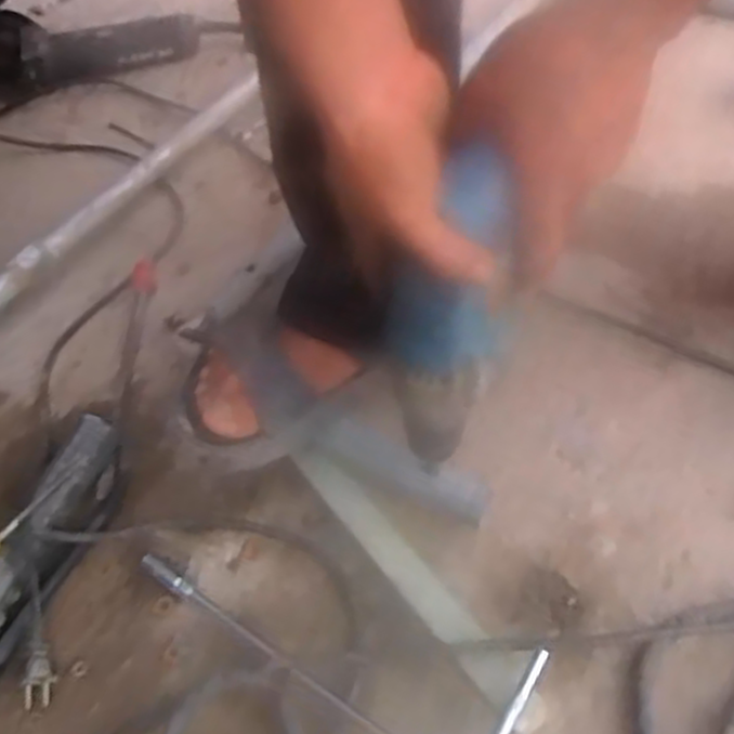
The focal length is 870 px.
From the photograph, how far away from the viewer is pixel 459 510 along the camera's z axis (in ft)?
2.073

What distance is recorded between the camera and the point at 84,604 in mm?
656

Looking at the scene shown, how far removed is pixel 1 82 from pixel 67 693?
0.850 meters

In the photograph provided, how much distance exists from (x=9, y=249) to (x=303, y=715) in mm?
605

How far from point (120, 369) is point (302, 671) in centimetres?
34.6

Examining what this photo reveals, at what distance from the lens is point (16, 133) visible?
1057 millimetres

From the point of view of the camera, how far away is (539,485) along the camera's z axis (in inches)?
27.15

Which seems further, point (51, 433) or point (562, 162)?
point (51, 433)

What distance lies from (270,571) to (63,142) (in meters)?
0.645

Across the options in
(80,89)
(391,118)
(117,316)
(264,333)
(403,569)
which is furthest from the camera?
(80,89)

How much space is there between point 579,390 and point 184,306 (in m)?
0.379

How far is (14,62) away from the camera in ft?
3.720

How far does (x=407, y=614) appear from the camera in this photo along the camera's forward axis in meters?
0.620

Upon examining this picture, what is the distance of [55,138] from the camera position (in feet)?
3.420

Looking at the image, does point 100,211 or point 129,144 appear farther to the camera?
point 129,144

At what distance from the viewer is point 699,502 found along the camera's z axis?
666mm

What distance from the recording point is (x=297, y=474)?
697 mm

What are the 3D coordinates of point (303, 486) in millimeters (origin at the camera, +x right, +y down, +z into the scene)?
(-50, 93, 689)

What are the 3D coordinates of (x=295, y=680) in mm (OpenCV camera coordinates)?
(-47, 202, 575)

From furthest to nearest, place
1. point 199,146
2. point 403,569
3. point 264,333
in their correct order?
1. point 199,146
2. point 264,333
3. point 403,569

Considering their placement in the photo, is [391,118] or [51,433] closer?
[391,118]

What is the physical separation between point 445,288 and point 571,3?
153mm

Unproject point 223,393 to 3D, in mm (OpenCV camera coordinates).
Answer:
(-107, 19, 645)
